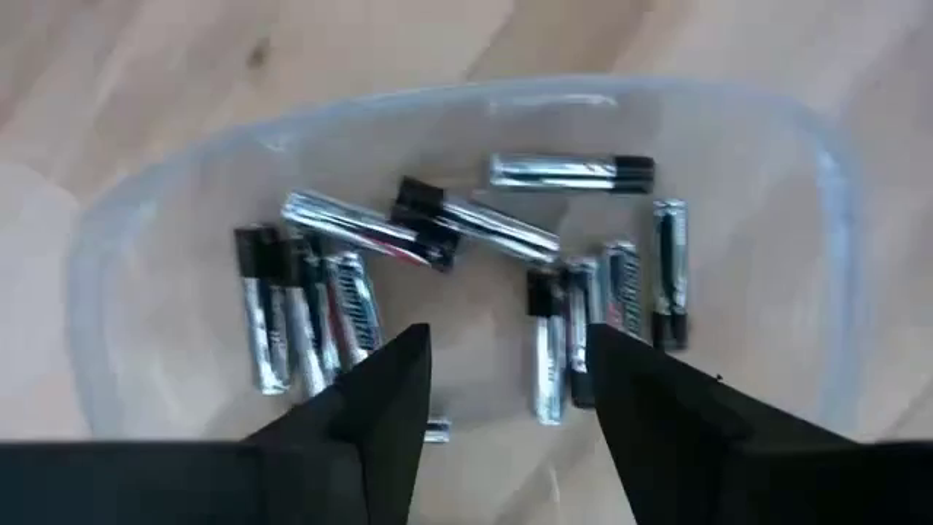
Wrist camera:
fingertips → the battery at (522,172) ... 5.6 cm
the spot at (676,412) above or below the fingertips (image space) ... below
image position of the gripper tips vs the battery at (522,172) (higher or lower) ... lower
